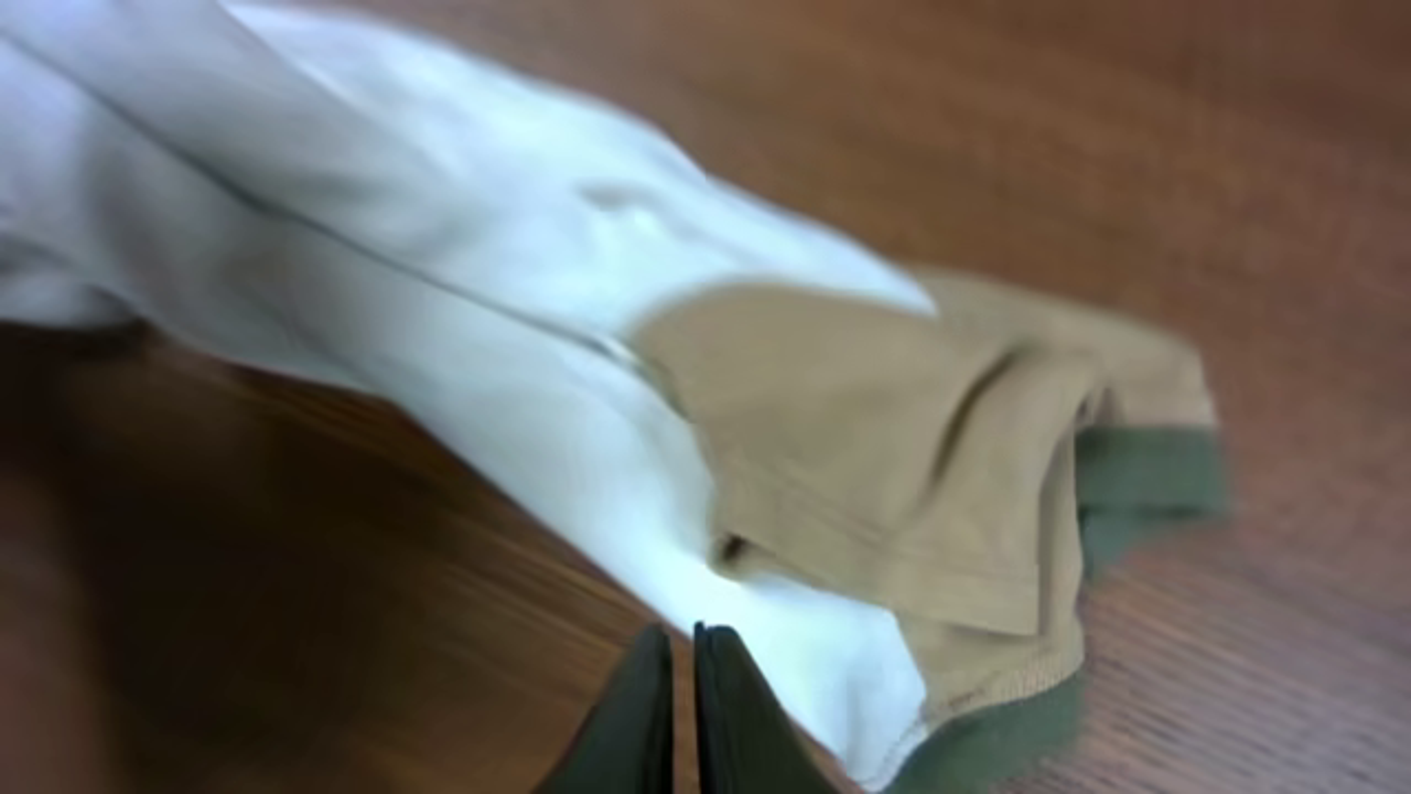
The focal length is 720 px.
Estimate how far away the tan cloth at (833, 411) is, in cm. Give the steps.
Real size: about 10.0 cm
Edges: (660, 318), (1079, 544)
Size in the image = sqrt((1079 - 660)^2 + (544 - 318)^2) = 476 px
Depth = focal length * real size / size in the image = 720 * 10.0 / 476 = 15.1 cm
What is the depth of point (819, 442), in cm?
15.0
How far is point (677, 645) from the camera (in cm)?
15.8
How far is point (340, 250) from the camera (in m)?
0.174
